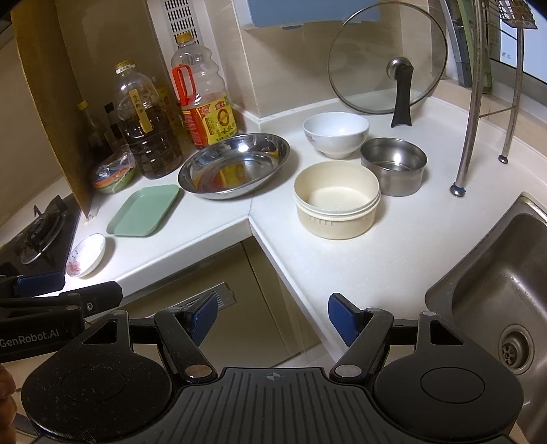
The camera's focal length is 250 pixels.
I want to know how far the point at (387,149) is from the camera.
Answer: Approx. 407mm
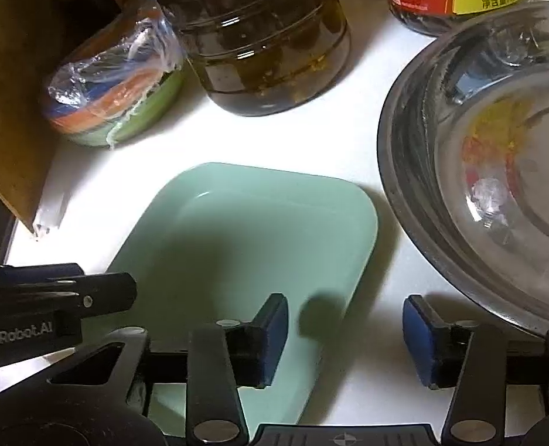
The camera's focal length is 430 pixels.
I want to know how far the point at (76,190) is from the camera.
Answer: Approx. 334mm
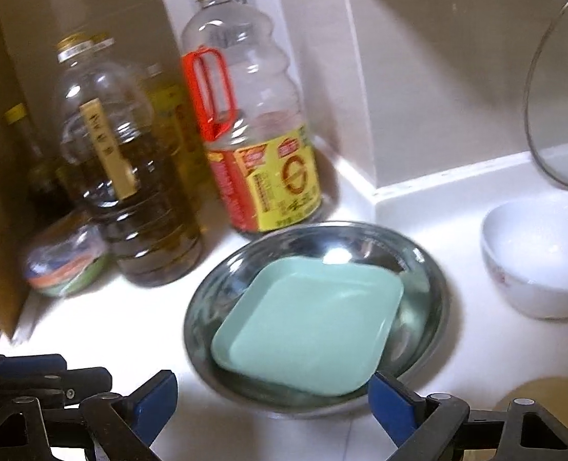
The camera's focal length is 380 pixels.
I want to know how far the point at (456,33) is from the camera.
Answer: Approx. 304mm
